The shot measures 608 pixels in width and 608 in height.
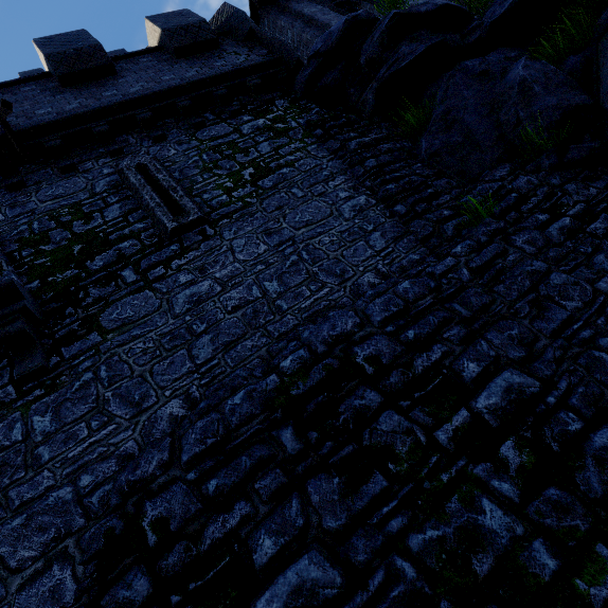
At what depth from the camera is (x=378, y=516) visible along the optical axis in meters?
3.19

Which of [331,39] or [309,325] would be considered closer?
[309,325]

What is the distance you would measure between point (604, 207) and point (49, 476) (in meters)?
8.91

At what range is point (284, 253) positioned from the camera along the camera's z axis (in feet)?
19.1

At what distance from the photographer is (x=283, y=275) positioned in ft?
18.2

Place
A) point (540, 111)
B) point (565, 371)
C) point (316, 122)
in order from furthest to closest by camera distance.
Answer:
1. point (316, 122)
2. point (540, 111)
3. point (565, 371)

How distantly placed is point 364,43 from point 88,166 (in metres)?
6.89

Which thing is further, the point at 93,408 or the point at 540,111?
the point at 540,111

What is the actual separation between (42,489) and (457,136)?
8.96 m

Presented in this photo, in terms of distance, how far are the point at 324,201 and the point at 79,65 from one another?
281 inches

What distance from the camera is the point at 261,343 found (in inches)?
190

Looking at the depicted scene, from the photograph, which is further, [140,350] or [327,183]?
[327,183]

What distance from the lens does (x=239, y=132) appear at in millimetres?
7988

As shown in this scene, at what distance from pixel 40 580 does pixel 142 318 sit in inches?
121

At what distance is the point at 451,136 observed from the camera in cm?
724

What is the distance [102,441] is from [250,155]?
6.18 meters

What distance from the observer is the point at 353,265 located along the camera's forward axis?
5.75m

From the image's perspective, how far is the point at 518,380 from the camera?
12.9 feet

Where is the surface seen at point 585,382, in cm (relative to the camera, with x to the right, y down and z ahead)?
(329, 93, 408)

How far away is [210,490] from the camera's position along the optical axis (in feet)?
11.2

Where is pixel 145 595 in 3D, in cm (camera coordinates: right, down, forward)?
(-147, 270, 302)

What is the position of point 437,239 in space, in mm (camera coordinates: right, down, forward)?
(2300, -1099, 5962)

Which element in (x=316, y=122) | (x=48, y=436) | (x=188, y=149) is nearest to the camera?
(x=48, y=436)
